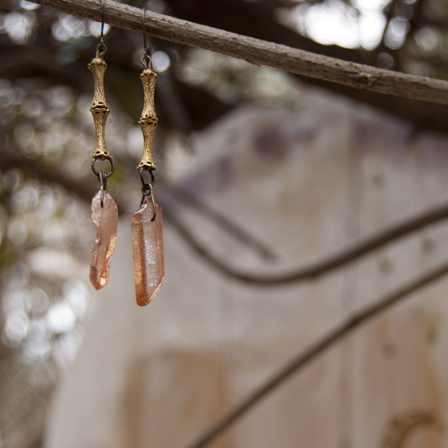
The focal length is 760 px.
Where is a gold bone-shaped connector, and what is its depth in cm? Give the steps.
Position in the image: (99, 107)
Edges: (97, 57), (101, 158)
Size in the image = √((101 − 97)² + (158 − 57)²) = 101 px
Physical size ≈ 2.7 cm
Depth = focal length × physical size / size in the image = 760 × 2.7 / 101 = 20.3 cm
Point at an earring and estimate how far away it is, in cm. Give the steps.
Position in the image: (148, 205)
Edges: (144, 8), (146, 304)
Size in the image = √((146 − 144)² + (304 − 8)²) = 296 px
Physical size ≈ 7.7 cm
Depth = focal length × physical size / size in the image = 760 × 7.7 / 296 = 19.8 cm
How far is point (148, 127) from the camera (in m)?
0.203
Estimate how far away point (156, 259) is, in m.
0.196
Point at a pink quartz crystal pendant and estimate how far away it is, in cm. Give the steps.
Position in the image: (147, 252)
Edges: (146, 304), (147, 198)
Size in the image = √((147 − 146)² + (304 − 198)²) = 106 px
Physical size ≈ 2.8 cm
Depth = focal length × physical size / size in the image = 760 × 2.8 / 106 = 20.1 cm
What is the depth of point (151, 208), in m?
0.199
